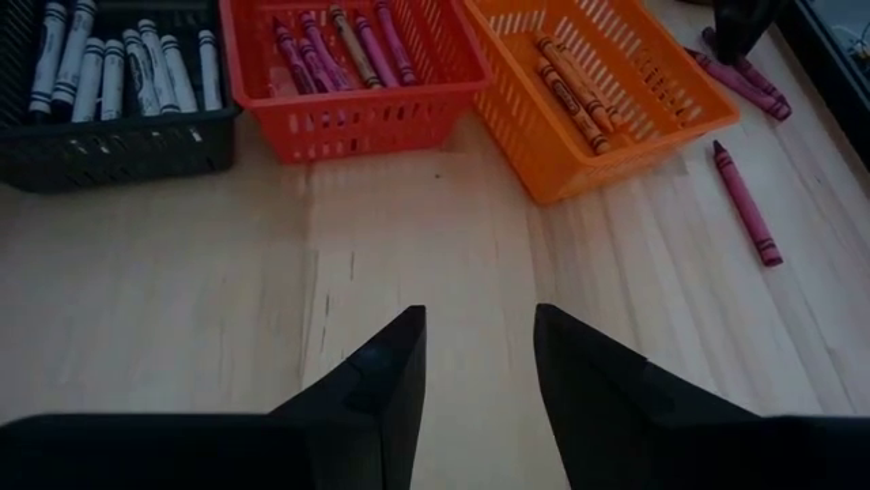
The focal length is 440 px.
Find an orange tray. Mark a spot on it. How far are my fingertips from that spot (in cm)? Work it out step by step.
Where the fingertips would meet: at (483, 321), depth ~ 10.9 cm
Orange tray: at (605, 74), depth ~ 29.0 cm
Forward = object depth - fingertip depth = 29.0 - 10.9 = 18.1 cm
Right of the fingertips ~ 9.9 cm
Down from the fingertips ~ -13.3 cm
Distance = sqrt(forward**2 + right**2 + down**2) = sqrt(18.1**2 + 9.9**2 + (-13.3)**2) = 24.5 cm
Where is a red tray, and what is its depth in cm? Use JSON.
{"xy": [347, 68], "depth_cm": 26.4}
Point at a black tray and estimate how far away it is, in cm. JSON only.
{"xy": [116, 95], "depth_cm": 21.8}
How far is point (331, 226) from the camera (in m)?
0.216
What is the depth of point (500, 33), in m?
0.309
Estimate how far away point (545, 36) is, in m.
0.314
